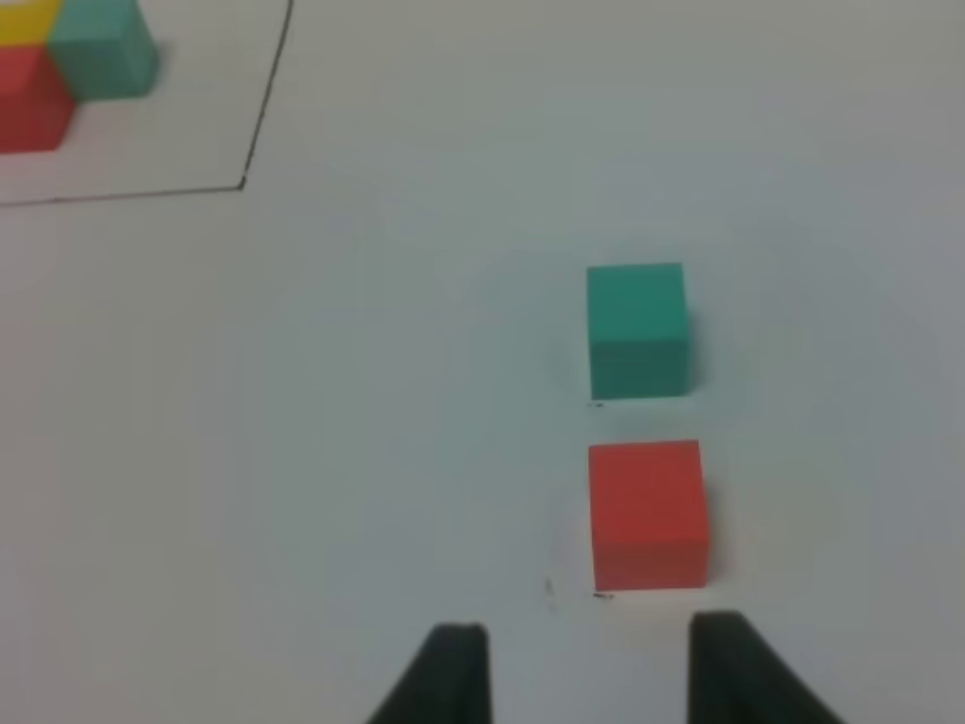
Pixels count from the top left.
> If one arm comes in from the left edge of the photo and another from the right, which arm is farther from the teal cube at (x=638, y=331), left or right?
left
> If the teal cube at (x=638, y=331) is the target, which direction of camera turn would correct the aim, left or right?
right
